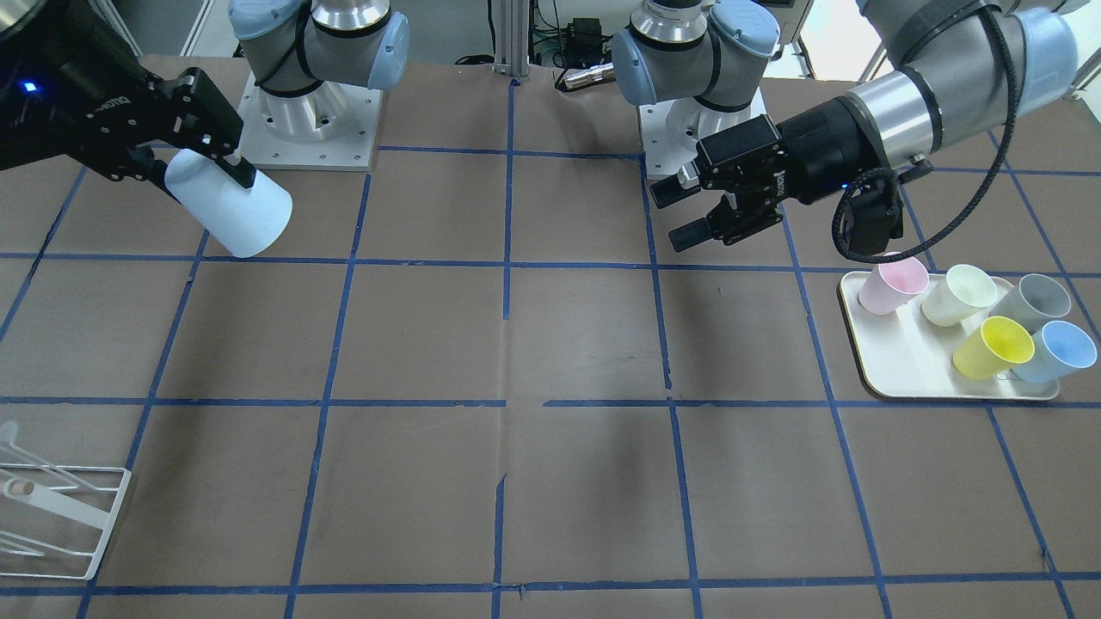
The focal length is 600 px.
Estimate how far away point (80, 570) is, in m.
0.715
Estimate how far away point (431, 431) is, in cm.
83.1
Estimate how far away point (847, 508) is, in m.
0.801
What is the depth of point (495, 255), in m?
0.984
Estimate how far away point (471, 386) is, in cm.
86.3
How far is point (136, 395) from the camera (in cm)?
83.2
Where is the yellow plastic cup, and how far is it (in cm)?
(991, 352), 85.0 cm
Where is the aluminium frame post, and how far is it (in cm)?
(512, 17), 109.1 cm
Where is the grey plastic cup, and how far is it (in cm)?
(1035, 301), 91.1 cm
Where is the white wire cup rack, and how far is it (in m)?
(55, 523), 0.739 m
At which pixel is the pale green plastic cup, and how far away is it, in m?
(964, 290), 0.932 m
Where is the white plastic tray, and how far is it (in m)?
(902, 355), 0.917 m
